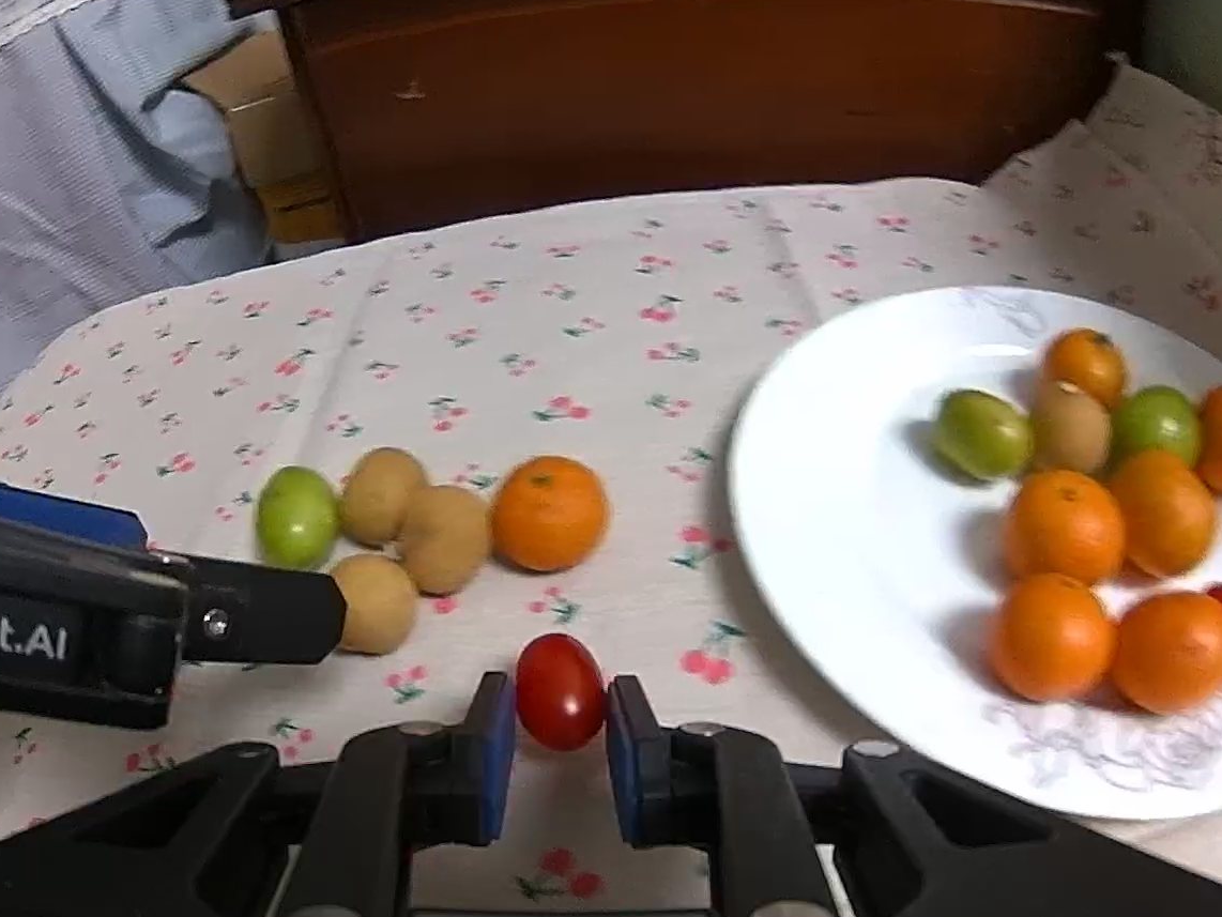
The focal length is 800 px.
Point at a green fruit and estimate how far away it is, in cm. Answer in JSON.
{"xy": [980, 430], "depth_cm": 20.0}
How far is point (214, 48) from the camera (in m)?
0.569
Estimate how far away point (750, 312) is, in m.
0.295
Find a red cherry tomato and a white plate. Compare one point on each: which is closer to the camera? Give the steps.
Red cherry tomato: pixel (558, 682), depth ≈ 14.7 cm
White plate: pixel (873, 555), depth ≈ 19.7 cm
Depths: 14.7 < 19.7
Closer: red cherry tomato
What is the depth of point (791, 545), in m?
0.196
